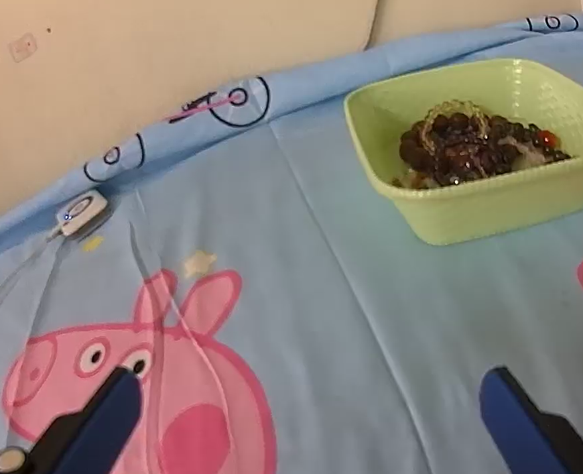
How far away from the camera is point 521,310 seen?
18.3 cm

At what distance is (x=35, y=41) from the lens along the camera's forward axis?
1.184ft

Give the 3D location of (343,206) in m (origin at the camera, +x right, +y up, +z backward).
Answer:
(0.037, 0.022, -0.291)

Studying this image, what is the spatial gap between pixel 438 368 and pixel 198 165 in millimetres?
321

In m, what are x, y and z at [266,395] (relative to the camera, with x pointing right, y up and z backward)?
(-0.013, -0.078, -0.196)

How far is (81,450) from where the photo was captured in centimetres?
7.2

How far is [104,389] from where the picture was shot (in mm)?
91

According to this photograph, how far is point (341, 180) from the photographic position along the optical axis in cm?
31.7

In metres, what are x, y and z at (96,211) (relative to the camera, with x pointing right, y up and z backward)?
(-0.204, 0.029, -0.400)

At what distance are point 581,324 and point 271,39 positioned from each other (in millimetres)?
408

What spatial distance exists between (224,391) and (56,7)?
42.5 cm

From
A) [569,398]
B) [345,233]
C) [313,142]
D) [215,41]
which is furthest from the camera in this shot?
[215,41]

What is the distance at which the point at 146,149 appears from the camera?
42.9 cm

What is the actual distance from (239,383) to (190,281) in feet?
0.321

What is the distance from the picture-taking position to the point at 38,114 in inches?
16.08

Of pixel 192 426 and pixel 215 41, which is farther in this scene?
pixel 215 41

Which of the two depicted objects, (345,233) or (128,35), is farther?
(128,35)

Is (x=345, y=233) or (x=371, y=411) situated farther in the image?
(x=345, y=233)

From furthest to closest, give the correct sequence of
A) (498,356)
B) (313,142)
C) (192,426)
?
(313,142), (192,426), (498,356)

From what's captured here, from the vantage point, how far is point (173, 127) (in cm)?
42.7

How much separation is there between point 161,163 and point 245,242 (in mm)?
199

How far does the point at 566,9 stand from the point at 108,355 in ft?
2.307

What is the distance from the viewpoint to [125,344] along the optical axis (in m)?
0.253
